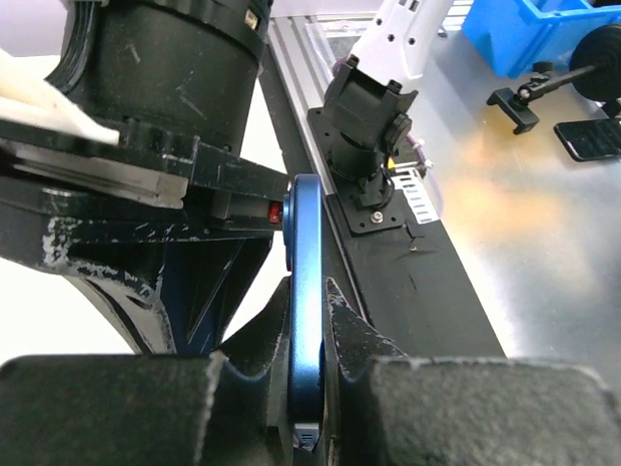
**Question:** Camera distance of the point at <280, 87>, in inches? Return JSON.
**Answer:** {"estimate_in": 22.1}

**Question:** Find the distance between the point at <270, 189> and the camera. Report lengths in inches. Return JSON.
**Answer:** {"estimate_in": 5.2}

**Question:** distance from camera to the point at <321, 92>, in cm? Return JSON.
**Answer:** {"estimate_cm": 56.3}

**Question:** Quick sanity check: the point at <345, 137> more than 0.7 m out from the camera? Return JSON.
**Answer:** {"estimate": false}

